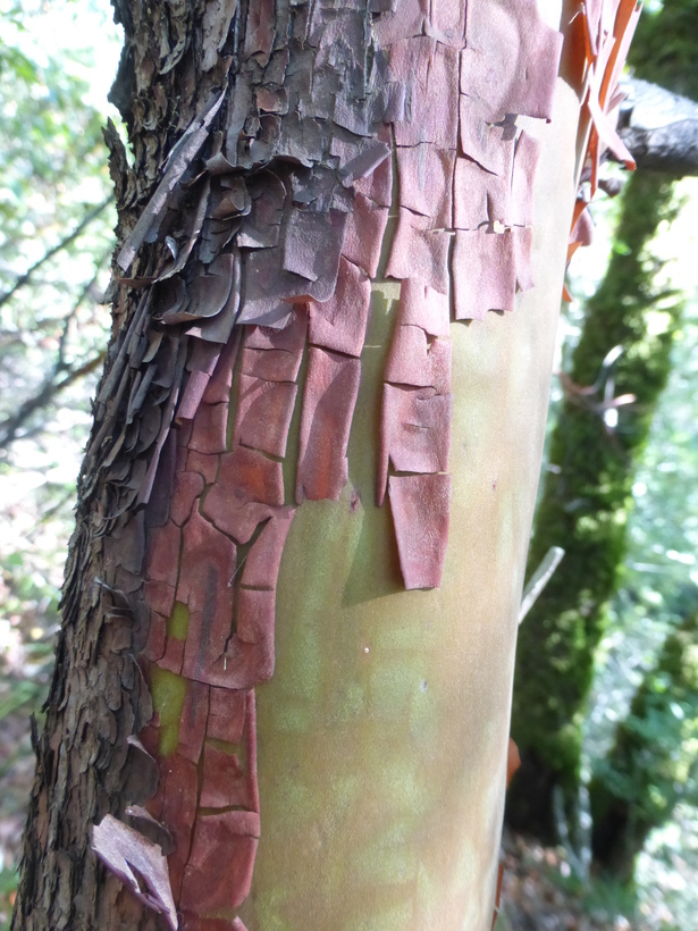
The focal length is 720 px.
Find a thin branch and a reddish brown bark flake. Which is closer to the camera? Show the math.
Thin branch: at (540, 579), depth: about 56.7 cm
Reddish brown bark flake: at (326, 424), depth: about 30.5 cm
Depths: 30.5 < 56.7
Closer: reddish brown bark flake
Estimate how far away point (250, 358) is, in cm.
31.1
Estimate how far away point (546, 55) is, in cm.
31.9
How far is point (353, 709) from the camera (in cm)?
30.7
